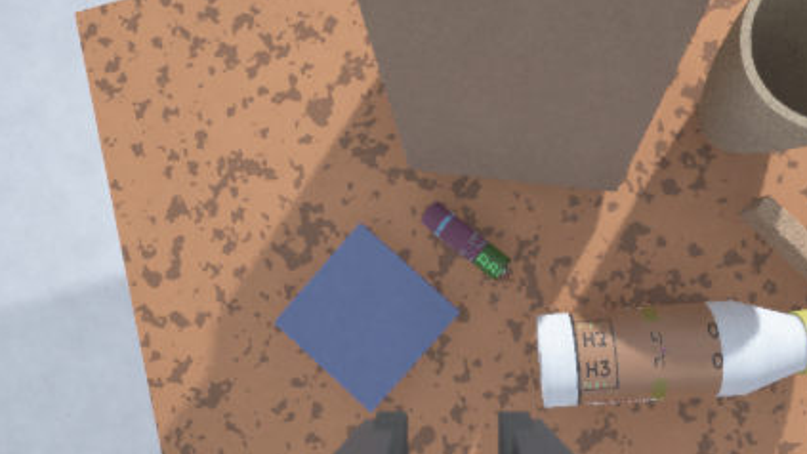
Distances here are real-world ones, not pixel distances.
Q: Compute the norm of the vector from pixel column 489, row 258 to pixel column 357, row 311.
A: 76 mm.
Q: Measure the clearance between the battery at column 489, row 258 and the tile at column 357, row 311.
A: 22 mm.
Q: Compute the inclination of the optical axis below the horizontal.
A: 79 degrees.
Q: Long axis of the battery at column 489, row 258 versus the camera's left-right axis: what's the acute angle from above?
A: 39 degrees.
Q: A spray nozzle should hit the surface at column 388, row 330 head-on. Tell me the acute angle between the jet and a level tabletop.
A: 90 degrees.
